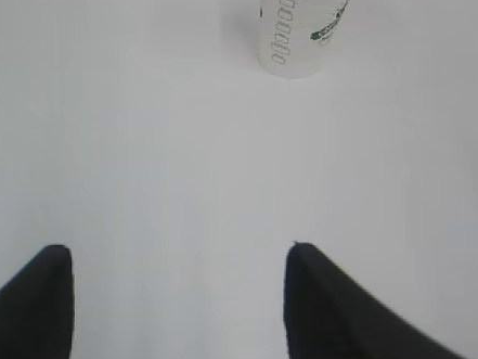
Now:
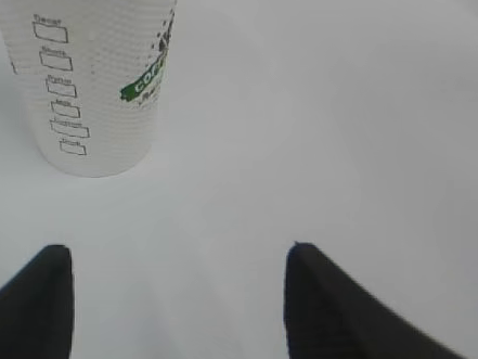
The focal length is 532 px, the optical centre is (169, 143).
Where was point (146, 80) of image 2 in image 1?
[325, 31]
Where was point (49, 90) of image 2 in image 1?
[276, 28]
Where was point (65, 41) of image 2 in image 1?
[292, 7]
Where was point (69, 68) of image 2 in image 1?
[290, 19]
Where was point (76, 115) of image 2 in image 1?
[286, 42]
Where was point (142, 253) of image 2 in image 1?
[301, 118]
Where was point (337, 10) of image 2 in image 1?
[477, 7]
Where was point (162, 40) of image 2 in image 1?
[338, 12]
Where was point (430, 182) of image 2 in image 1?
out of view
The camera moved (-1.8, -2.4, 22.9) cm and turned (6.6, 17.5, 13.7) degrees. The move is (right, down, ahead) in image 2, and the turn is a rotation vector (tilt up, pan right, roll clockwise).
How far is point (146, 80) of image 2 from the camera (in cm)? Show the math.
Same point in image 1: (325, 31)
Lens distortion: small
Without the rotation = (325, 31) rotated by (-6.6, -17.5, -13.7) degrees = (136, 83)
Shift in x = 136 - 146 = -10 px
Pixels from centre = 136 - 169 = -33 px
Depth = (focal length × move right - pixels from centre × move ahead) / shift = (532 × (-1.8) - (-33) × 22.9) / (-10) = (-957.6 - (-755.7)) / (-10) = -201.9 / (-10) = 20.2 cm
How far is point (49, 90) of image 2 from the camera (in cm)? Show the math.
Same point in image 1: (276, 28)
Lens distortion: small
Without the rotation = (276, 28) rotated by (-6.6, -17.5, -13.7) degrees = (91, 89)
Shift in x = 91 - 49 = 42 px
Pixels from centre = 91 - 169 = -78 px
Depth = (focal length × move right - pixels from centre × move ahead) / shift = (532 × (-1.8) - (-78) × 22.9) / 42 = (-957.6 - (-1786.2)) / 42 = 828.6 / 42 = 19.7 cm
